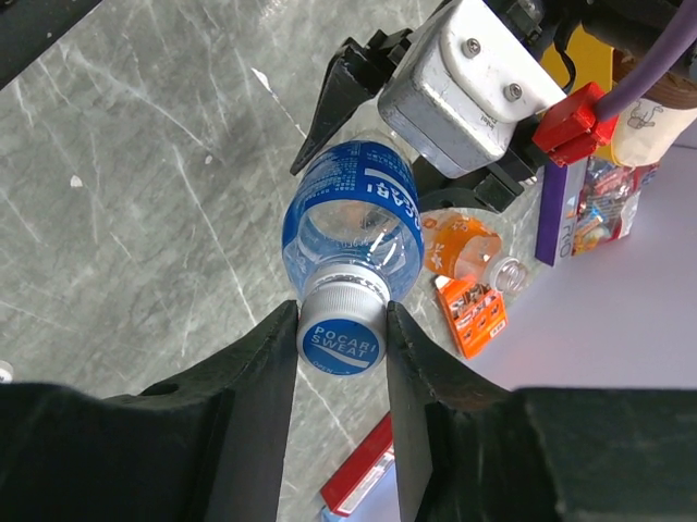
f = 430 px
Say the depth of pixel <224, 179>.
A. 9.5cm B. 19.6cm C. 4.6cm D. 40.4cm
D. 40.4cm
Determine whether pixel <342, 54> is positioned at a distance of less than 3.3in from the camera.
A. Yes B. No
B. No
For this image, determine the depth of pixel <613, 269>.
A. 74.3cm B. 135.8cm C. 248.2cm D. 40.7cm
A. 74.3cm
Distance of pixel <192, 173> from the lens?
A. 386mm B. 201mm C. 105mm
A. 386mm
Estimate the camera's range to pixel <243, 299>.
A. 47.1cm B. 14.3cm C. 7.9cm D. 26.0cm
A. 47.1cm
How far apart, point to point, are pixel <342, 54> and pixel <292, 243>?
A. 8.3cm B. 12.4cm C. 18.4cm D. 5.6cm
A. 8.3cm
